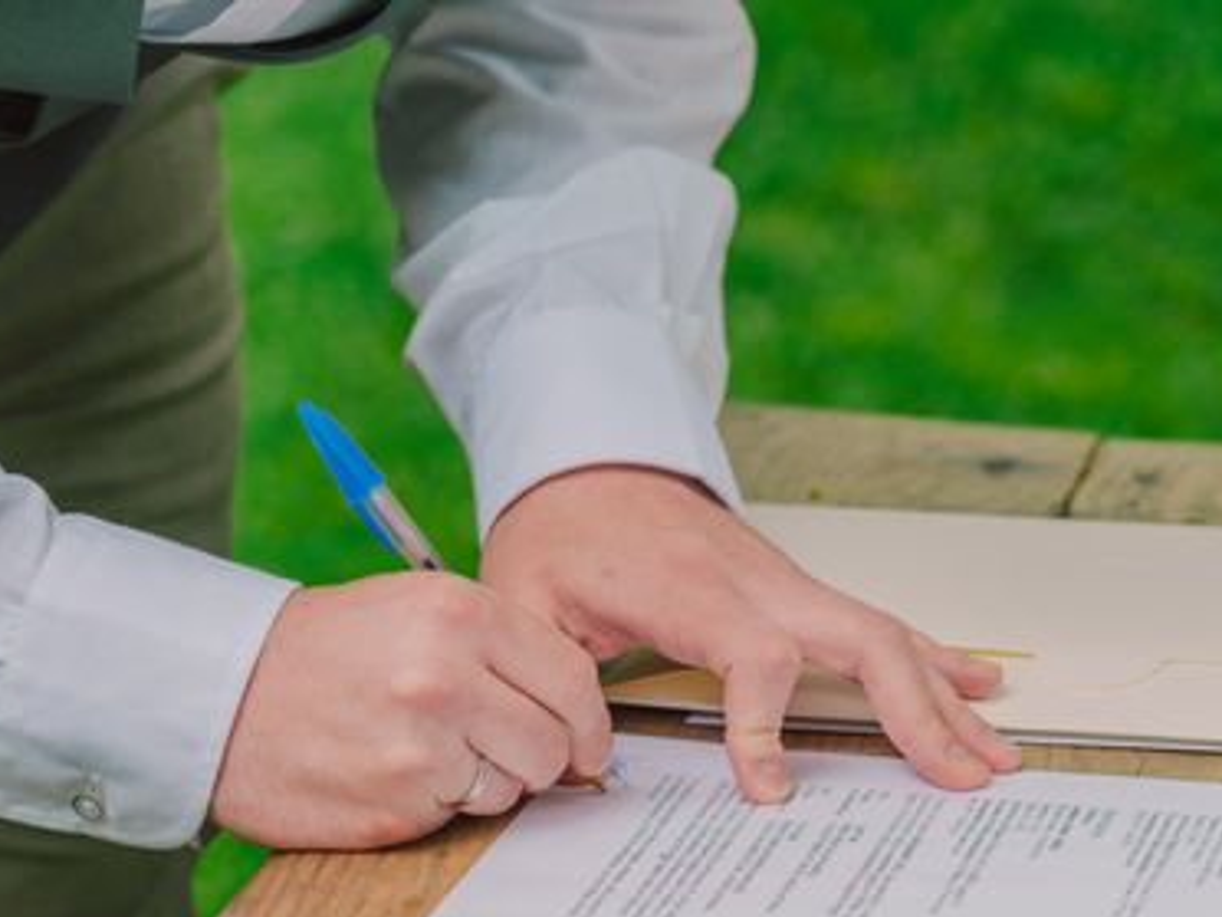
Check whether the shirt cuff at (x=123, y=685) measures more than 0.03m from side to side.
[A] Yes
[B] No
A

